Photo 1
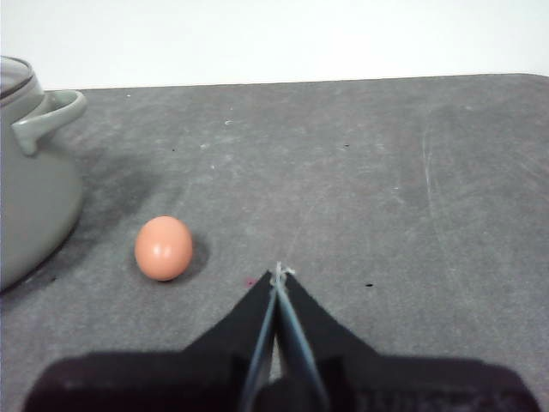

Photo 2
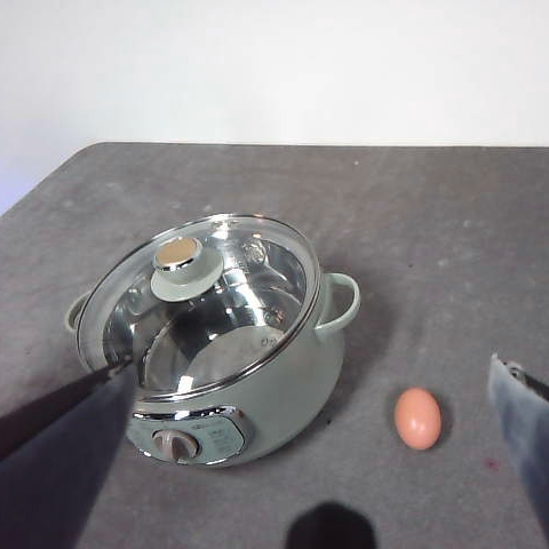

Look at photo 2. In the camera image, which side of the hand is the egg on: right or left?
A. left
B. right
B
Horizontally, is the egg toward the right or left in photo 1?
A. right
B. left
B
